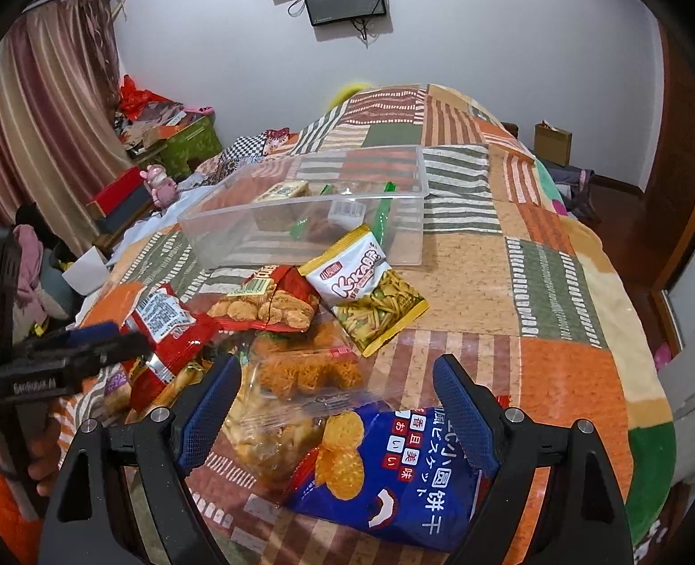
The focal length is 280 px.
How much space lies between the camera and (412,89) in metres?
0.578

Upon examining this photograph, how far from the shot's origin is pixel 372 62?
3.823 ft

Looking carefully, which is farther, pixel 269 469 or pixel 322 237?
pixel 322 237

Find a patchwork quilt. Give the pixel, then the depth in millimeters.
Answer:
(559, 284), 211 millimeters

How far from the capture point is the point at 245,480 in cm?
12.5

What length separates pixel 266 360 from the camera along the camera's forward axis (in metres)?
0.148

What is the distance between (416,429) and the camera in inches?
4.55

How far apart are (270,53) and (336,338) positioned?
1.756 metres

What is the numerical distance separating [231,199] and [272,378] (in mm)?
285

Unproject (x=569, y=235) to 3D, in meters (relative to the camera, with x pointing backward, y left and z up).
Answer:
(-0.263, -0.280, 0.060)

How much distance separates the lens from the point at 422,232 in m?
0.227

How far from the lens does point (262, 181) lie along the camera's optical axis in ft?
1.290

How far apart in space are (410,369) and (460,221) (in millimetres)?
187

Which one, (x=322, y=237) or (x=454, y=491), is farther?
(x=322, y=237)

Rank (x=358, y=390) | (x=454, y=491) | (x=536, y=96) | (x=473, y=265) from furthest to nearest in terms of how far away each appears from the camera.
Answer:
(x=536, y=96), (x=473, y=265), (x=358, y=390), (x=454, y=491)

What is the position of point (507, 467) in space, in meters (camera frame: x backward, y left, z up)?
(-0.050, -0.041, -0.046)

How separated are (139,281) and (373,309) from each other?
1.099 feet

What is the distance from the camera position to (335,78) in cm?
127.2

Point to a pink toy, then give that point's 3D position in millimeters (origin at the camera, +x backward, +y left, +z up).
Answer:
[161,184], at (-925, 774, 418)

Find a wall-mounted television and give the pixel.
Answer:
(346, 4)
